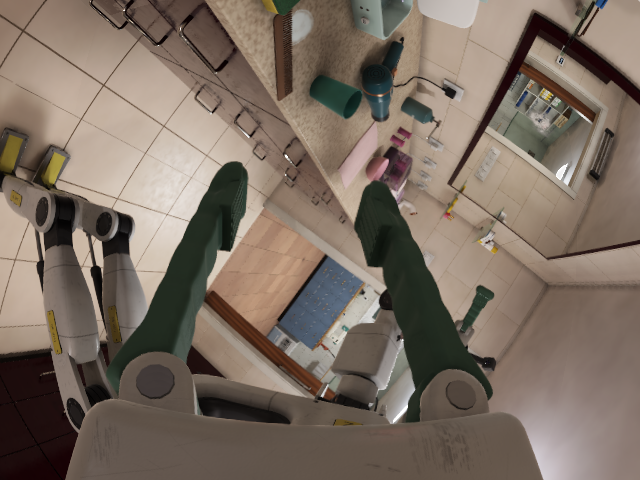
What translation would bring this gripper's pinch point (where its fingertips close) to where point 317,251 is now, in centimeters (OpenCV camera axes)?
(-3.1, 20.5, 503.4)

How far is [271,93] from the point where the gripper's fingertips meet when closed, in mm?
456

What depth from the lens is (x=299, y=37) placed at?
47.8 cm

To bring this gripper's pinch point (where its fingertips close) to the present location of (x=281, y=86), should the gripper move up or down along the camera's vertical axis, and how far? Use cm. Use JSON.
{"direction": "up", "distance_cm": 24.8}

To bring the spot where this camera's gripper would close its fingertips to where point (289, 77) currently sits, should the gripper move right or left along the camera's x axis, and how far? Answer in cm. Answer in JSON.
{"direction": "left", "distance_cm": 4.5}

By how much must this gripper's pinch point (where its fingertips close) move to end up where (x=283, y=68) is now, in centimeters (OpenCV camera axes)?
(-5.3, -26.8, 32.4)

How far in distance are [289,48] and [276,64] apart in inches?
1.49

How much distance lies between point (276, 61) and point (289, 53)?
0.032 metres

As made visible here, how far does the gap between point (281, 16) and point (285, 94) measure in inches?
6.43

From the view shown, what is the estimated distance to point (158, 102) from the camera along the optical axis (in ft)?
3.912

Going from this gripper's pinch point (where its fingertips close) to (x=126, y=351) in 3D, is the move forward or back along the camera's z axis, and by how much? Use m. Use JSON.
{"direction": "back", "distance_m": 0.105}

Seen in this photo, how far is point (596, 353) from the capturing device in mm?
1113

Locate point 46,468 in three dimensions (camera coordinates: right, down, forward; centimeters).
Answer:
(-108.7, 90.8, 74.0)

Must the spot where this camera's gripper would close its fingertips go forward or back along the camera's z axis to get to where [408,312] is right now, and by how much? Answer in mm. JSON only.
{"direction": "back", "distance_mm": 59}

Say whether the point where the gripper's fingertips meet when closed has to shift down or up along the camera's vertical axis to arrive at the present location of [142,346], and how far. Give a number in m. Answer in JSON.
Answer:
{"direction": "down", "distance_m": 0.049}

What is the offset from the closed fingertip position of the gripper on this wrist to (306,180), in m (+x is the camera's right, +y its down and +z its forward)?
(-0.058, -0.273, 1.426)

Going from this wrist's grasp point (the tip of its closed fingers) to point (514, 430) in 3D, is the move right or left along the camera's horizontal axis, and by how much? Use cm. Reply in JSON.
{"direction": "right", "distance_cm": 5.3}

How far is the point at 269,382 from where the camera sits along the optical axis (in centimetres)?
245.4

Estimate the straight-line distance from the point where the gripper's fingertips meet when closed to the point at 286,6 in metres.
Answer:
0.354

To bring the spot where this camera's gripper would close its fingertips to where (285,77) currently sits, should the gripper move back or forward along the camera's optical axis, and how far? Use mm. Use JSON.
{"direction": "forward", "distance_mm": 346}
